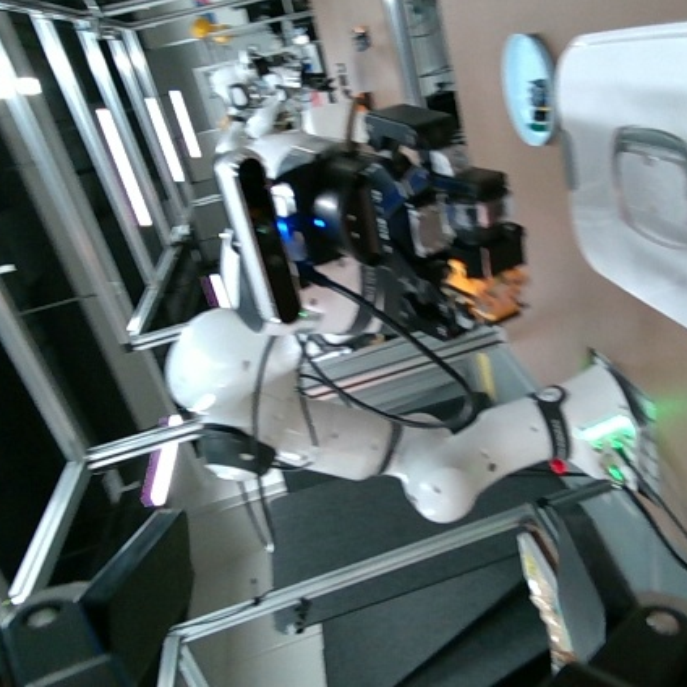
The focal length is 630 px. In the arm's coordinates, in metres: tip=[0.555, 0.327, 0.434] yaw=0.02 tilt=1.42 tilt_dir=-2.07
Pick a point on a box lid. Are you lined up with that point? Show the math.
Box lid: pixel (676, 170)
Going straight down, the gripper lands: right of the picture
Offset right in the picture ≈ -0.192 m
Offset up in the picture ≈ -0.214 m
Picture right, in the arm's axes = (cos(yaw), sin(yaw)) = (cos(0.02), sin(0.02)) = (1.000, 0.020)
Picture up, in the arm's axes = (-sin(yaw), cos(yaw)) = (-0.020, 1.000)
Move = offset right × picture right + offset up × picture up = -0.192 × (1.000, 0.020) + (-0.214) × (-0.020, 1.000) = (-0.188, -0.218) m
New position = tip + move = (0.555, 0.327) + (-0.188, -0.218) = (0.367, 0.109) m
Distance to move = √((-0.188)² + (-0.218)²) = 0.288 m
Lined up (within 0.02 m)? 0.288 ≥ 0.02, so no
